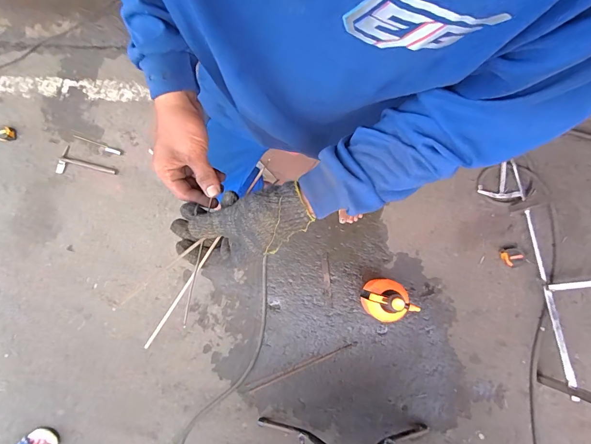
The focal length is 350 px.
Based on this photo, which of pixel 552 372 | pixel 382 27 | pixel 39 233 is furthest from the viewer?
pixel 39 233

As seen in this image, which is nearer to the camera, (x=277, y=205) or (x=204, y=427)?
(x=277, y=205)

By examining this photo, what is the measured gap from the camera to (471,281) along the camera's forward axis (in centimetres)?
125.2

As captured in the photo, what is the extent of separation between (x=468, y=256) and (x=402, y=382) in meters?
0.505

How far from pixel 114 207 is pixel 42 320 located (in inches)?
19.17

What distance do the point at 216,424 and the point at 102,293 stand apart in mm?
634

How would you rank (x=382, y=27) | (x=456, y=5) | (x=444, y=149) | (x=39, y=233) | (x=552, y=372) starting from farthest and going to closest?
(x=39, y=233) > (x=552, y=372) > (x=444, y=149) > (x=382, y=27) > (x=456, y=5)

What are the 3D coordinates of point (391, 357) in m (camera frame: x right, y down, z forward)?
(0.335, 0.477, 1.217)

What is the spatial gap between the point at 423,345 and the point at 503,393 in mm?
291

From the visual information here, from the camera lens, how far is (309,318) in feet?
4.117

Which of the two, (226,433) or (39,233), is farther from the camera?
(39,233)

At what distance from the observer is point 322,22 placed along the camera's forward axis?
9.16 inches

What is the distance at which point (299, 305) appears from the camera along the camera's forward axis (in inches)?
49.87

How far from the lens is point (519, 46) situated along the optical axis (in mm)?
217

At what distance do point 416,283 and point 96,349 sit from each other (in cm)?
118.2

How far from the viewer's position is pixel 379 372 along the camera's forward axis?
3.967ft

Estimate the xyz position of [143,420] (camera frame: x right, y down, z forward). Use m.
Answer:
(-0.529, 0.688, 1.177)

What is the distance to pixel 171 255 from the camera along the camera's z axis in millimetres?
1297

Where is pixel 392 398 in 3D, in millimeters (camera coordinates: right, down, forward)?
(329, 605, 1185)

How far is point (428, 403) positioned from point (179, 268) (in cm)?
99.8

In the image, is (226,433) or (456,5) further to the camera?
(226,433)

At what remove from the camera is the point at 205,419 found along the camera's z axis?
1189 millimetres

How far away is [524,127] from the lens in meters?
0.304
